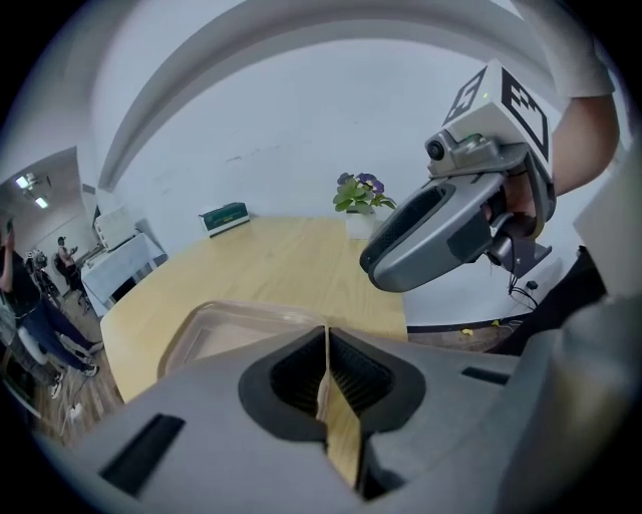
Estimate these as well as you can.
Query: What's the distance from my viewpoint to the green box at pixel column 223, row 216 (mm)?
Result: 453 millimeters.
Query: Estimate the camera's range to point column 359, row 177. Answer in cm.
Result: 28.8 centimeters.
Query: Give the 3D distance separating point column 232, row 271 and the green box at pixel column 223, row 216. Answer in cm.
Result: 28.5 centimeters.
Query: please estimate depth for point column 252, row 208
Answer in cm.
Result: 57.1 centimeters.
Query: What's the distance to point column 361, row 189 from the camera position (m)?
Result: 0.270 meters.
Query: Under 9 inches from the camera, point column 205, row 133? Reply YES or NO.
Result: NO.
